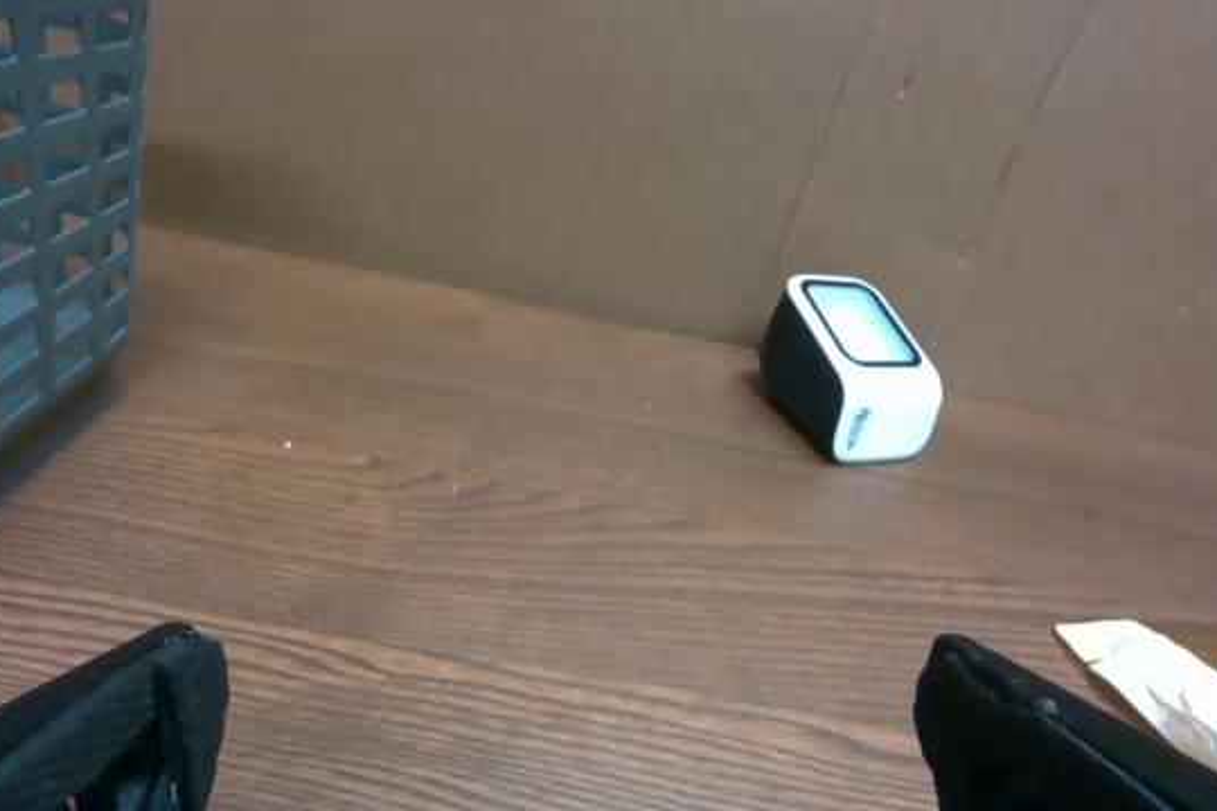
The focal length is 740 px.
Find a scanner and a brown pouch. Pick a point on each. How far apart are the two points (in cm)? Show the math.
Scanner: pixel (853, 368), depth ≈ 47.8 cm
Brown pouch: pixel (1193, 674), depth ≈ 33.8 cm
Offset across the image ≈ 18.3 cm
Depth offset = 47.8 - 33.8 = 14.0 cm
Straight-line distance = √(offset across the image² + depth offset²) = √(18.3² + 14.0²) = 23.0 cm
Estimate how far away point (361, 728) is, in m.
0.263
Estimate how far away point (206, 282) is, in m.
0.536
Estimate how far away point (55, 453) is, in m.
0.349
